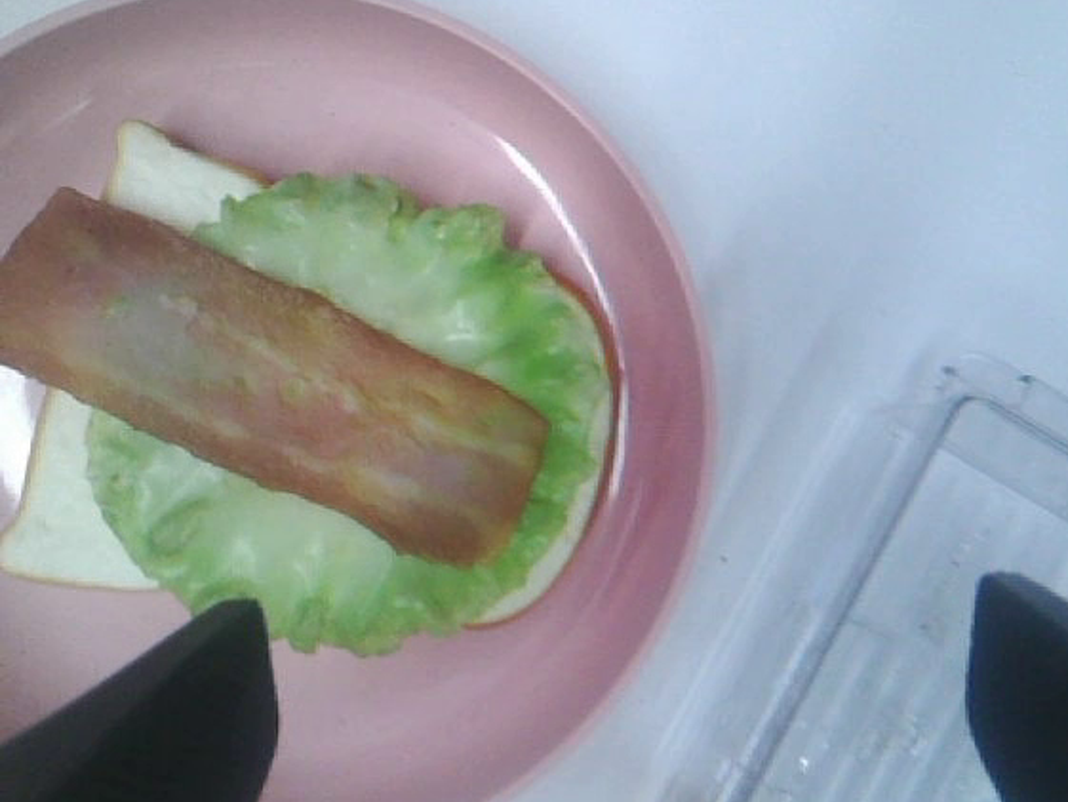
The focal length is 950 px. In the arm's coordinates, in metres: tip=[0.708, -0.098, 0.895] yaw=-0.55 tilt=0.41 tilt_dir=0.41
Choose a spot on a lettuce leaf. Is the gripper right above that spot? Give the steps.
Lettuce leaf: pixel (433, 277)
Spot straight below the gripper: (490, 522)
Offset right in the image ~ -0.013 m
Offset up in the image ~ 0.058 m
Image right, in the arm's axes = (cos(yaw), sin(yaw)) = (cos(-0.55), sin(-0.55)) = (0.853, -0.523)
Image up, in the arm's axes = (-sin(yaw), cos(yaw)) = (0.523, 0.853)
Move = offset right * image right + offset up * image up = -0.013 * (0.853, -0.523) + 0.058 * (0.523, 0.853) = (0.019, 0.056) m
Goal = tip + move = (0.708, -0.098) + (0.019, 0.056) = (0.727, -0.042) m
Length of the move = sqrt(0.019**2 + 0.056**2) = 0.059 m
Lined up (within 0.02 m)? 0.059 >= 0.02, so no
